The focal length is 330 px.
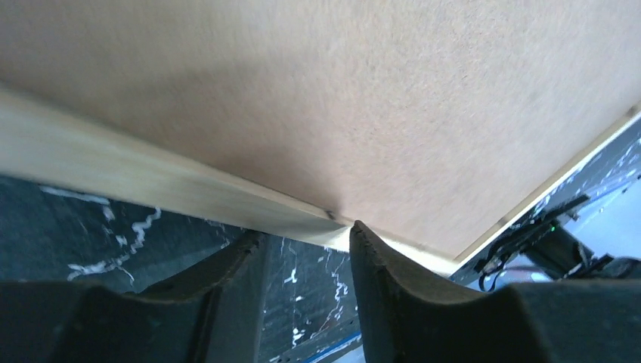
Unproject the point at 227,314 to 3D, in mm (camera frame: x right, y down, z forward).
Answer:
(-19, 28, 71)

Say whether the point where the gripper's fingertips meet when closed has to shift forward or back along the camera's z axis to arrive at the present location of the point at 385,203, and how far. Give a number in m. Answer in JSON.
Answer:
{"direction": "forward", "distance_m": 0.033}

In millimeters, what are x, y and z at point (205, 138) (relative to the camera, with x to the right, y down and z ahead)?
(-34, -15, 101)

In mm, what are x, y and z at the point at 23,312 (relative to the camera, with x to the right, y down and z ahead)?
(-28, 12, 31)

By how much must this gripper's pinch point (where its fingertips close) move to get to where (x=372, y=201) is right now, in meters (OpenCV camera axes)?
(0.033, -0.009, 0.025)

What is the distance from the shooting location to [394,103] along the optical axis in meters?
0.131

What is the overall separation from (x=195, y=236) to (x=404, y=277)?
0.087 meters

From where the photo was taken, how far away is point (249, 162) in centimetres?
11.6

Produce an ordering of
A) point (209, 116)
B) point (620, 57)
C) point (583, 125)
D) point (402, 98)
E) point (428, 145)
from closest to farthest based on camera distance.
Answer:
point (209, 116), point (402, 98), point (428, 145), point (620, 57), point (583, 125)

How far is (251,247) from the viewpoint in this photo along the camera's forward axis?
0.104 meters

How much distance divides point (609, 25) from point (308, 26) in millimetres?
182

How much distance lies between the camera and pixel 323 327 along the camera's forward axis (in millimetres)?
290

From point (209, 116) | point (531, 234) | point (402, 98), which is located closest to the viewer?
point (209, 116)

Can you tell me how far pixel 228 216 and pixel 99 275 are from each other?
0.052m

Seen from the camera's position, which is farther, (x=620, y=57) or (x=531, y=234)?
(x=531, y=234)

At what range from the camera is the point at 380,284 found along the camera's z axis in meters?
0.078

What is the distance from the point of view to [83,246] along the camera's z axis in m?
0.109

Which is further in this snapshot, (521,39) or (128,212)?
(521,39)

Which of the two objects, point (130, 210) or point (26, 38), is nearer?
point (26, 38)

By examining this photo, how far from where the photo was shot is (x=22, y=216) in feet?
0.300

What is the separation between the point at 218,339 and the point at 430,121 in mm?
128

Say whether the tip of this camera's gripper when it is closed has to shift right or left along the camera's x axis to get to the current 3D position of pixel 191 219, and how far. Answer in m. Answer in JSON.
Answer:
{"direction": "left", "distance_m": 0.045}

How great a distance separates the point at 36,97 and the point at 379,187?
13.6cm

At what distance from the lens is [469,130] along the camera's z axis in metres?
0.174

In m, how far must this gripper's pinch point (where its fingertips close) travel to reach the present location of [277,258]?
0.036

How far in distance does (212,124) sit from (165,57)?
2.4 centimetres

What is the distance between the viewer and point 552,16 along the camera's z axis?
0.143 m
